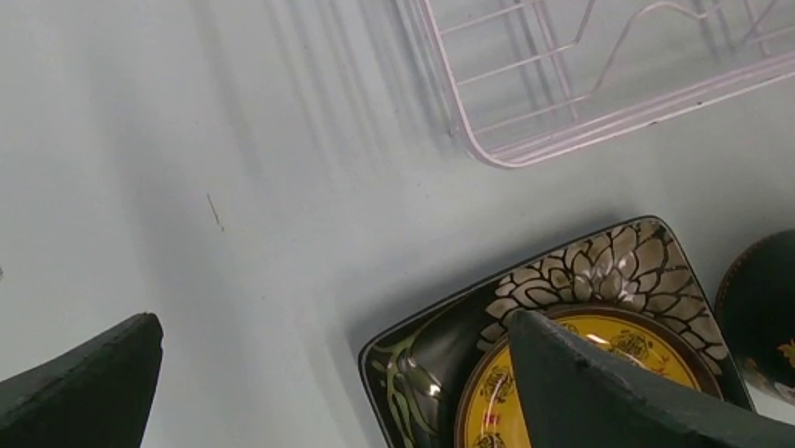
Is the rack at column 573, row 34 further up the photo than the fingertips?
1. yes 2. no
1
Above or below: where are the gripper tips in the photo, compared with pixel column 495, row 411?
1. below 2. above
2
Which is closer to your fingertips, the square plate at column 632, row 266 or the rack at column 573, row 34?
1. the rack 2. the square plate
2
